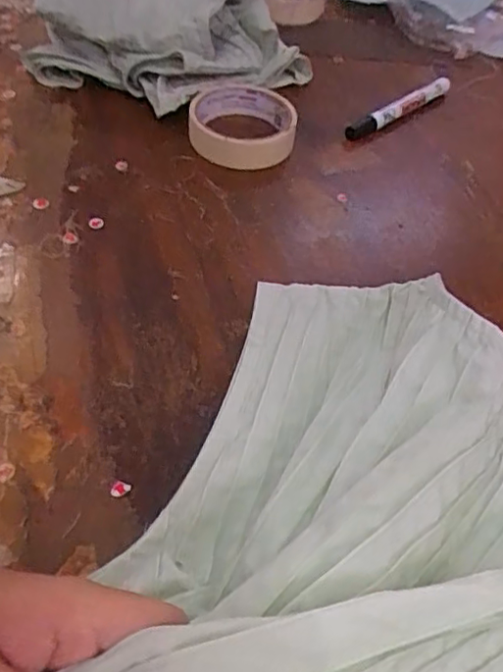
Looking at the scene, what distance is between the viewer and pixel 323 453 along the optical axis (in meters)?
0.281

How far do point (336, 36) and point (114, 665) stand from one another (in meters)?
0.659

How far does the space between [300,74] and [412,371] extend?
397 mm

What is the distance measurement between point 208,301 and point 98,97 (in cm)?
25.2

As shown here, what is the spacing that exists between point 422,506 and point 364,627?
6.0 cm

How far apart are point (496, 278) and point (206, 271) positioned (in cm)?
21.5

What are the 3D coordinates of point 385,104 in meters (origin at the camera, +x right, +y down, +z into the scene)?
(0.122, -0.210, 0.534)

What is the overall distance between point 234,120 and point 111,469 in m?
0.347

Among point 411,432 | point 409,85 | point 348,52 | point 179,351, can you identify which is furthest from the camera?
point 348,52

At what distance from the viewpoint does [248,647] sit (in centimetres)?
18.3

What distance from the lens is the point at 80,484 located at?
0.297m

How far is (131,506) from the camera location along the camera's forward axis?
291 millimetres

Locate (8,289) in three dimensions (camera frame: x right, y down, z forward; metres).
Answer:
(-0.156, -0.029, 0.375)

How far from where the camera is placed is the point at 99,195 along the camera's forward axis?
1.458 feet

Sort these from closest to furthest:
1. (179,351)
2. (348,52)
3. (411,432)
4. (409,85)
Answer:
(411,432) < (179,351) < (409,85) < (348,52)

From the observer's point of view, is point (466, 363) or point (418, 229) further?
point (418, 229)

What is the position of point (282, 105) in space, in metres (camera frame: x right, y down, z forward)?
(0.027, -0.201, 0.516)

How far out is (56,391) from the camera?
0.330 metres

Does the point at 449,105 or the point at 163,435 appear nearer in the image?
the point at 163,435

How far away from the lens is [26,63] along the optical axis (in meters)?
0.537

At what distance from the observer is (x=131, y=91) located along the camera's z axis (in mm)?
522

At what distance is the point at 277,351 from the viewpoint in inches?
13.80
